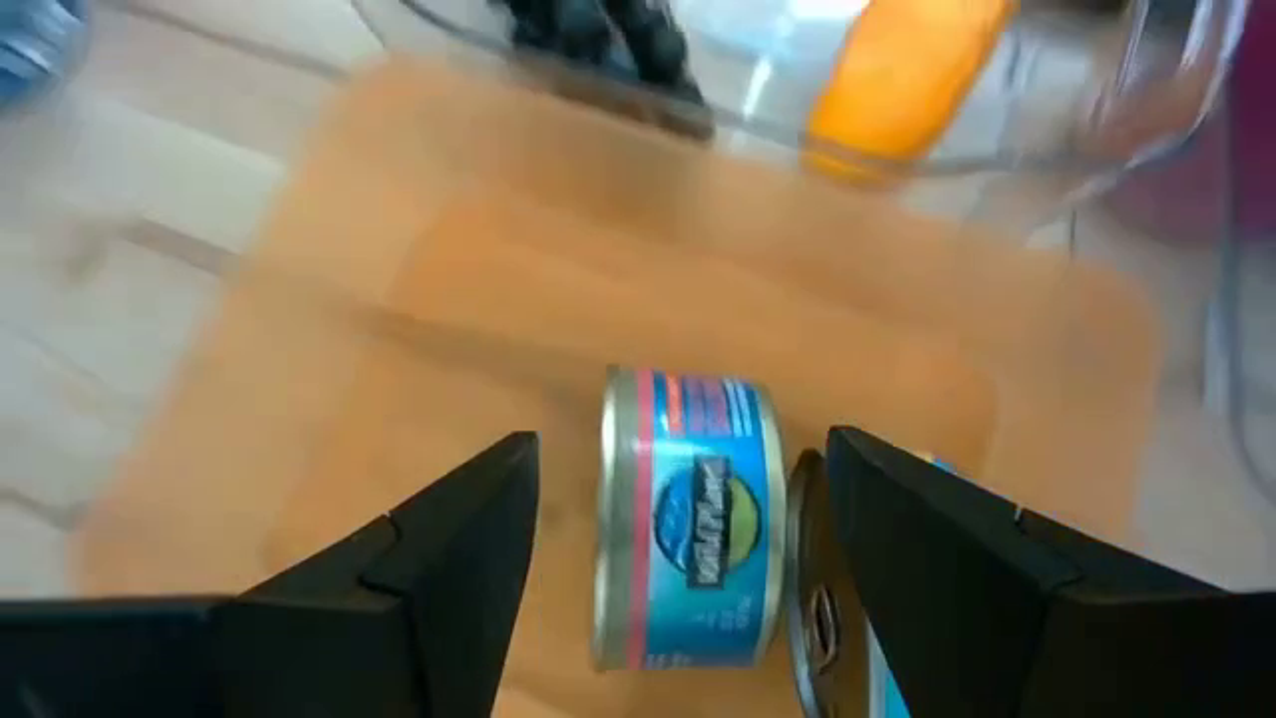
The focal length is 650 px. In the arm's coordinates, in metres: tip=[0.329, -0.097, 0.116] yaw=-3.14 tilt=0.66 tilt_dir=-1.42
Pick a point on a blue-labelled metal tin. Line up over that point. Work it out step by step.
Blue-labelled metal tin: pixel (682, 543)
Spot straight below the gripper: (700, 485)
Offset right in the image ≈ -0.004 m
Offset up in the image ≈ -0.013 m
Image right, in the arm's axes = (cos(yaw), sin(yaw)) = (cos(-3.14), sin(-3.14)) = (-1.000, -0.002)
Image up, in the arm's axes = (-sin(yaw), cos(yaw)) = (0.002, -1.000)
Move = offset right × image right + offset up × image up = -0.004 × (-1.000, -0.002) + (-0.013) × (0.002, -1.000) = (0.004, 0.013) m
Goal = tip + move = (0.329, -0.097) + (0.004, 0.013) = (0.333, -0.084) m
Distance to move = √(0.004² + 0.013²) = 0.014 m
Lined up already (within 0.02 m)? 0.014 < 0.02, so yes
